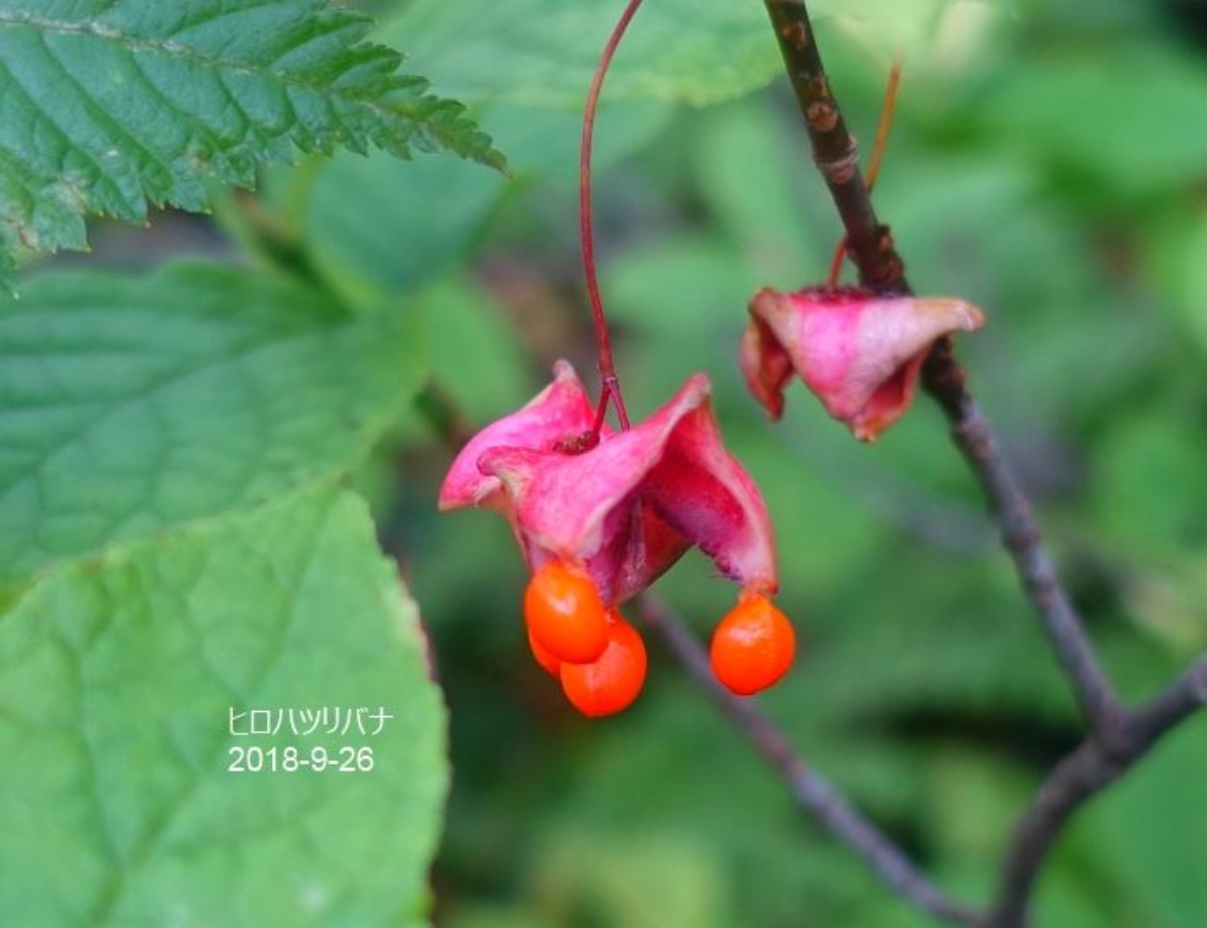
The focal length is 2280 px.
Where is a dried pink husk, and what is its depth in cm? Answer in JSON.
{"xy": [619, 490], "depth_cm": 13.1}
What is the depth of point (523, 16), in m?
0.168
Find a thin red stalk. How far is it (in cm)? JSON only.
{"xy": [873, 159], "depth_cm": 15.1}
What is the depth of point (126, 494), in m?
0.153
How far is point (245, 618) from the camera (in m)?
0.123
